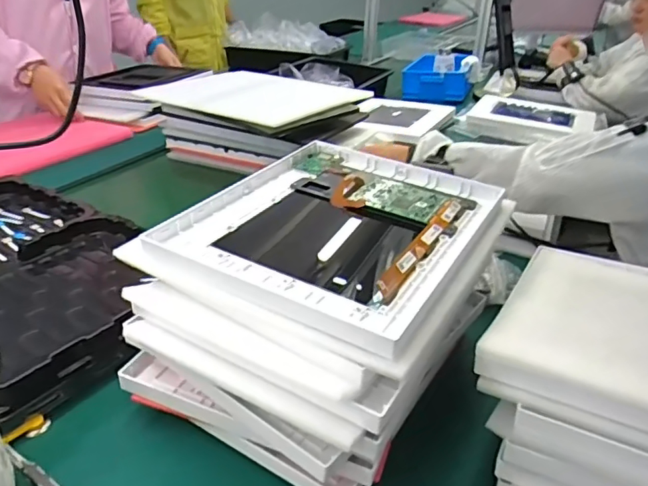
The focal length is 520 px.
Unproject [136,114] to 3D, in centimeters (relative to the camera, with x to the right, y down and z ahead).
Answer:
(-47.0, -32.2, 131.2)

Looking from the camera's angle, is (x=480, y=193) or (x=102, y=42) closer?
(x=480, y=193)

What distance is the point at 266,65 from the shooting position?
79.30 inches

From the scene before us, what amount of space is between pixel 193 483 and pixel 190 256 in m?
0.20

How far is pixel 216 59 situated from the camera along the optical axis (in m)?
2.51

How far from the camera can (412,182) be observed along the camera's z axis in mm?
640

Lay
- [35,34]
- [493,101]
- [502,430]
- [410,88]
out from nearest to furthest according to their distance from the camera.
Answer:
[502,430]
[35,34]
[493,101]
[410,88]

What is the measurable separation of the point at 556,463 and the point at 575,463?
1.4cm

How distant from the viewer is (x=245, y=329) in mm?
447

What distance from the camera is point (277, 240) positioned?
51.98 inches

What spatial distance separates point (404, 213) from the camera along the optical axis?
0.55 metres

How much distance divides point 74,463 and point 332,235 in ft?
2.84

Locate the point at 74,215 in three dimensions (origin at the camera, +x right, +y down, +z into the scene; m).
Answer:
(-0.390, -0.043, 0.818)

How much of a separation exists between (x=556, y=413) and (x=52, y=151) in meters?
1.11

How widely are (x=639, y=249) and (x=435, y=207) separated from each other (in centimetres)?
43.8

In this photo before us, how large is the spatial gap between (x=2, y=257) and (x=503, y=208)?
0.65m

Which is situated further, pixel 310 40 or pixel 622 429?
pixel 310 40

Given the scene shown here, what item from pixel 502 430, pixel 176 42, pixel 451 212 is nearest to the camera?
pixel 502 430

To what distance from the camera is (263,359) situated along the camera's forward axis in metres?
0.43

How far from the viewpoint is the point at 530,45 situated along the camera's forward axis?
2.33 m

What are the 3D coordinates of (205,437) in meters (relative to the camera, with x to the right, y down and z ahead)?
(-0.111, 0.181, 0.486)

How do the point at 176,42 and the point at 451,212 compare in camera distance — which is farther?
the point at 176,42

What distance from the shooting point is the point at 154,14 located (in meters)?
2.25
